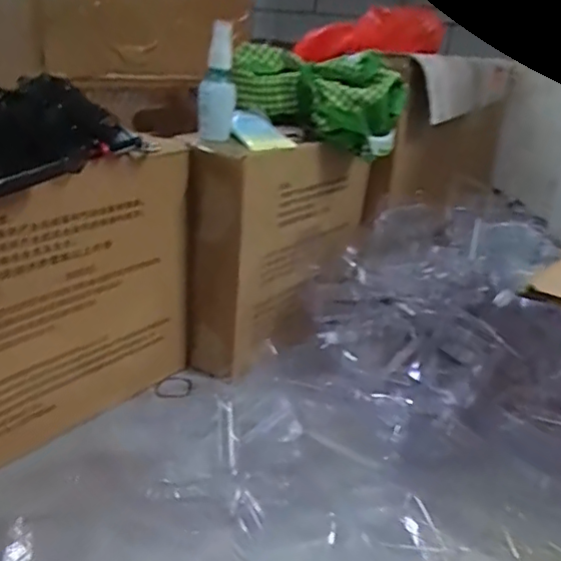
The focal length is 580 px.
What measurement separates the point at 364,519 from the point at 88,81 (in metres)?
0.596

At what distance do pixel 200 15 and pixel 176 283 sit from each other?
441mm

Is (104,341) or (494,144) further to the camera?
(494,144)

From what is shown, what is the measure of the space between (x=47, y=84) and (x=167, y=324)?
0.929 feet

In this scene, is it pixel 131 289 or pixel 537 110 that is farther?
pixel 537 110

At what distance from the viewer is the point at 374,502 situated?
52.9cm

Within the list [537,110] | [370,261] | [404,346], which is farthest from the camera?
[537,110]

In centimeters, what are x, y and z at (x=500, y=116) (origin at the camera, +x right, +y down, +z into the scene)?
(36.5, -27.2, 96.1)

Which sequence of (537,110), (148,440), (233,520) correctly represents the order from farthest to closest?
1. (537,110)
2. (148,440)
3. (233,520)

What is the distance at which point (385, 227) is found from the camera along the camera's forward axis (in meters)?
0.735

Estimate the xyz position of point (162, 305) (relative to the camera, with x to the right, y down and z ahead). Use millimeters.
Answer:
(-132, 28, 649)

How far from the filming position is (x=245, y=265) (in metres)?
0.637

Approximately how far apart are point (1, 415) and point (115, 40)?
1.530 feet

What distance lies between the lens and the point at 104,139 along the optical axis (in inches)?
20.58

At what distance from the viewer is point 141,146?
0.549 m

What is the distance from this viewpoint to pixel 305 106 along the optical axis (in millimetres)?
708

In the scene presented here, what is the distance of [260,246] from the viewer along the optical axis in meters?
0.649

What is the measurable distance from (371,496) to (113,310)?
0.314 meters

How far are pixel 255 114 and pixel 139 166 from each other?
0.682 feet

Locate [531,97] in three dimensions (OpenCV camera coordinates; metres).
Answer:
(0.413, -0.301, 0.953)

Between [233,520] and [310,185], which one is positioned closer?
[233,520]

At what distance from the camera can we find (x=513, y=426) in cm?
64.3

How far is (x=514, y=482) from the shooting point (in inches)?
22.91
